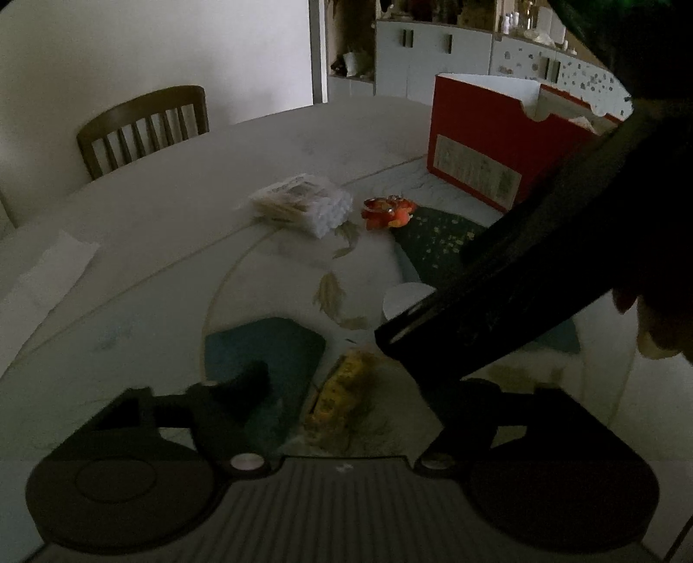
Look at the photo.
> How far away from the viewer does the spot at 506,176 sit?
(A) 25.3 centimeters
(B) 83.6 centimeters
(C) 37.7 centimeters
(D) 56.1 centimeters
A
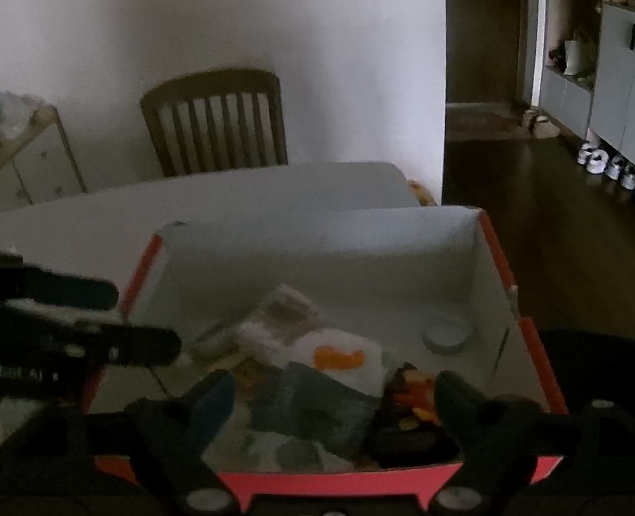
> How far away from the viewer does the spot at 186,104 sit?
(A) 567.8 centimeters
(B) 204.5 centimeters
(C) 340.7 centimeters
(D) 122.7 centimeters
D
